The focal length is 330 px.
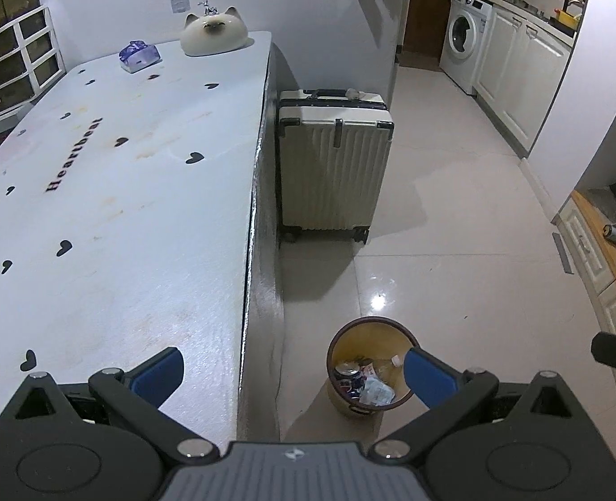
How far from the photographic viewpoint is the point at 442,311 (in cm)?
114.3

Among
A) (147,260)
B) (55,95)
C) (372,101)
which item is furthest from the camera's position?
(372,101)

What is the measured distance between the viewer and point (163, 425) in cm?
6.4

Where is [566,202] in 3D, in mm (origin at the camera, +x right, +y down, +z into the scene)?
(1342, -273, 1336)

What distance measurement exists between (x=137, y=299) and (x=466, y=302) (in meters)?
1.169

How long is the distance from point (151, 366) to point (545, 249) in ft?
5.765

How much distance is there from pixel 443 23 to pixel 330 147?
2635 mm

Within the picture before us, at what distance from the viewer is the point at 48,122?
1.907 ft

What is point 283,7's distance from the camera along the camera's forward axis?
80.3cm

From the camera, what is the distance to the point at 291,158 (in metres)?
1.005

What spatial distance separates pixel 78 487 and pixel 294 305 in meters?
1.117

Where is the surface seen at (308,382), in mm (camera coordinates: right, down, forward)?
(2, 407, 981)

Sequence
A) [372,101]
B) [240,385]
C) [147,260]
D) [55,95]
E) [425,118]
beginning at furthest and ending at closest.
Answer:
[425,118] > [372,101] > [55,95] > [147,260] > [240,385]

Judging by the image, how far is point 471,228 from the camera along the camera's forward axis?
1396 mm

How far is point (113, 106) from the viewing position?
1.922 ft

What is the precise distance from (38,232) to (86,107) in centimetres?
40.2

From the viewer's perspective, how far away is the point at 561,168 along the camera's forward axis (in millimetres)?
1350

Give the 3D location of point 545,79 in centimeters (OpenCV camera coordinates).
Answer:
(134.7, -99.1, 133.9)

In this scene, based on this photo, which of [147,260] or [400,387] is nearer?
[147,260]

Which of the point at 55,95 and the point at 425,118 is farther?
the point at 425,118

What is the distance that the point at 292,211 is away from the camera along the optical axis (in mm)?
1197

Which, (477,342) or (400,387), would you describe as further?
(477,342)

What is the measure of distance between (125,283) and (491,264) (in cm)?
137.4
